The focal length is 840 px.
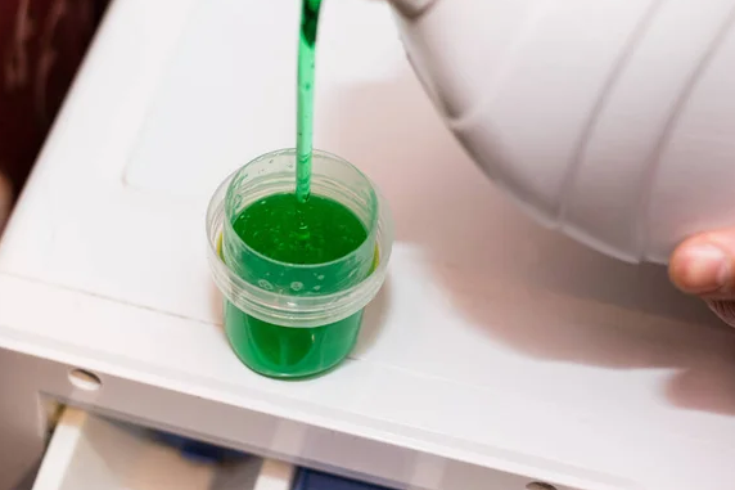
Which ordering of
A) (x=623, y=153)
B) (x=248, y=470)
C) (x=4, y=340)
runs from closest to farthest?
1. (x=623, y=153)
2. (x=4, y=340)
3. (x=248, y=470)

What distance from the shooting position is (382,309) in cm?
47

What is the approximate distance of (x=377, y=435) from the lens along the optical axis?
43 centimetres

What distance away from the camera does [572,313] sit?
1.59 ft

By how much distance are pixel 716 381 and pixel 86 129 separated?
396mm

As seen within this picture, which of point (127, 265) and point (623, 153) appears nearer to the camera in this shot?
point (623, 153)

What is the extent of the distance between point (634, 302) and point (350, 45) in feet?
0.82

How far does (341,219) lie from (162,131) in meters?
0.14

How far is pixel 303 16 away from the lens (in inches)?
14.3

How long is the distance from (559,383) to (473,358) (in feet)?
0.16

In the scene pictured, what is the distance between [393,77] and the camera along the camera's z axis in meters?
0.56

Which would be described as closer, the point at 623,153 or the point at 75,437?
the point at 623,153

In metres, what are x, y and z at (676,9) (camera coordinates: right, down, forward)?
(0.12, -0.09, 0.32)

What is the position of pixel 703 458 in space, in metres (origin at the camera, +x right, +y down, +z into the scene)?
(0.18, 0.11, 0.44)

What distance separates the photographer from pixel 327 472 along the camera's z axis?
1.57 feet

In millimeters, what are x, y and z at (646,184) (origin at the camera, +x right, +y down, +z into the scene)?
(121, -26, 363)

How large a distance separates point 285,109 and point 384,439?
0.72 feet

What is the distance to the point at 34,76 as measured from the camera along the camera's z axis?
661 mm

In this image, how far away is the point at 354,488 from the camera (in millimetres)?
479

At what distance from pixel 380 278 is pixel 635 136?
15cm

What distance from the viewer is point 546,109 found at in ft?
1.14

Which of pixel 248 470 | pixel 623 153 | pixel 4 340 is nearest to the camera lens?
pixel 623 153

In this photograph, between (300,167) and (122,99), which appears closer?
(300,167)
